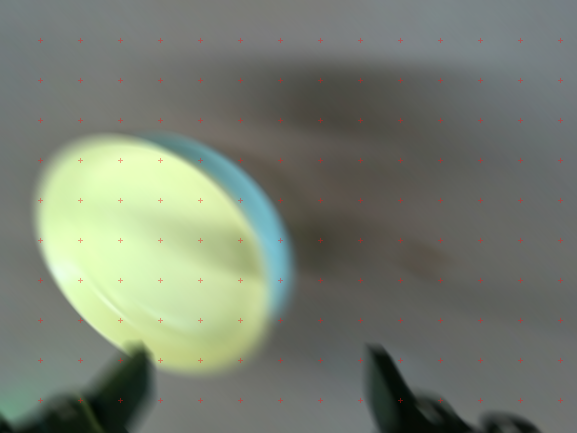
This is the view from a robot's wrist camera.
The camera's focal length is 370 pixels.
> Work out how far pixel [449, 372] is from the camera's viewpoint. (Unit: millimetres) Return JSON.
{"estimate_mm": 273}
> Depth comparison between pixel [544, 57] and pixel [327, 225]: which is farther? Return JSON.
{"estimate": "pixel [327, 225]"}
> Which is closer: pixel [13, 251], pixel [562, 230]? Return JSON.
{"estimate": "pixel [562, 230]"}
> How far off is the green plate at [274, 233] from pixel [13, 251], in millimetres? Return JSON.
{"estimate_mm": 285}
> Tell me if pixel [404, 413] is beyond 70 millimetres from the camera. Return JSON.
{"estimate": true}
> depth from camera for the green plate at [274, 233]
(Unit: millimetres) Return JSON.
{"estimate_mm": 251}
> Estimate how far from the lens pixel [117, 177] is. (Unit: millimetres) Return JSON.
{"estimate_mm": 273}
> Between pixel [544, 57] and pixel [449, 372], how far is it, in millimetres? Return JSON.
{"estimate_mm": 215}
